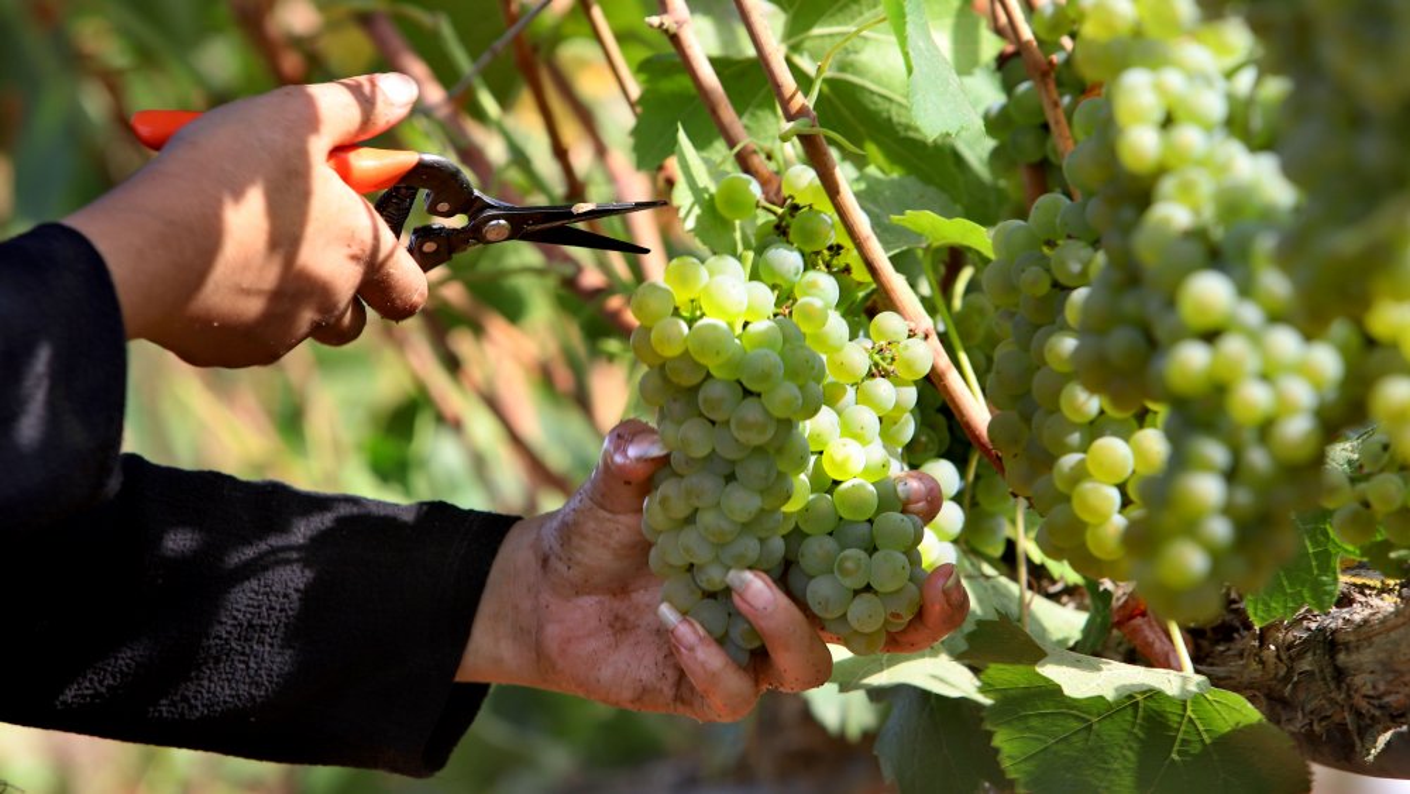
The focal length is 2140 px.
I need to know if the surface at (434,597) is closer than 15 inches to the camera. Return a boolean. False
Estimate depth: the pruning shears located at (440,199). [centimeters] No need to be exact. 73 centimeters
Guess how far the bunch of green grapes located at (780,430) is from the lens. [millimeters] 643 millimeters
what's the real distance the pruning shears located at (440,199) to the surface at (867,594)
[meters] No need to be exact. 0.20 meters
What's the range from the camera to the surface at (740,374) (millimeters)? 635 millimeters
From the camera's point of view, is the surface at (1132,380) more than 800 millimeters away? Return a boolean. False
